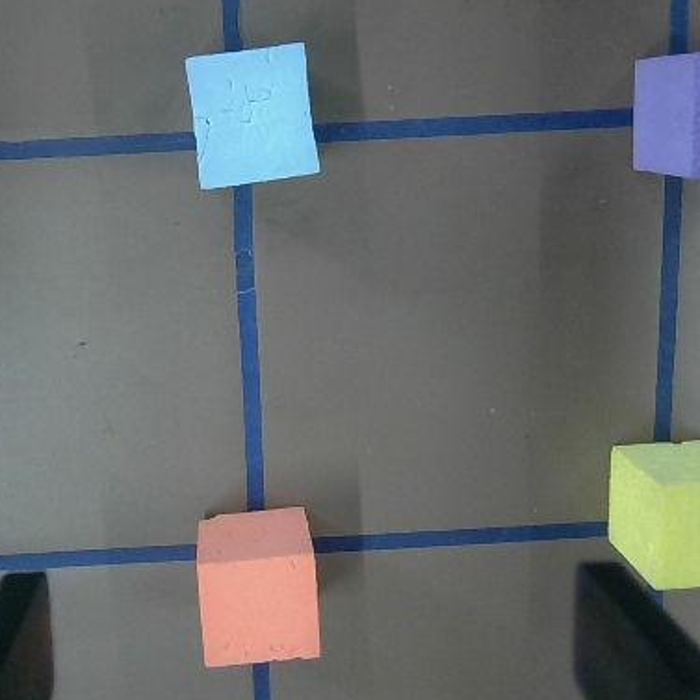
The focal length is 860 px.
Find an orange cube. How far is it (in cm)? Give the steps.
Position in the image: (259, 576)
Endpoints: (251, 513), (264, 661)
Span in the image = √((264 - 251)² + (661 - 513)²) = 149 px
Physical span ≈ 7.8 cm
Depth = focal length × physical span / span in the image = 860 × 7.8 / 149 = 45.0 cm
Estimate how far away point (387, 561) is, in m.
0.51
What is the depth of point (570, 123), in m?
0.47
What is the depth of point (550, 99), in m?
0.47
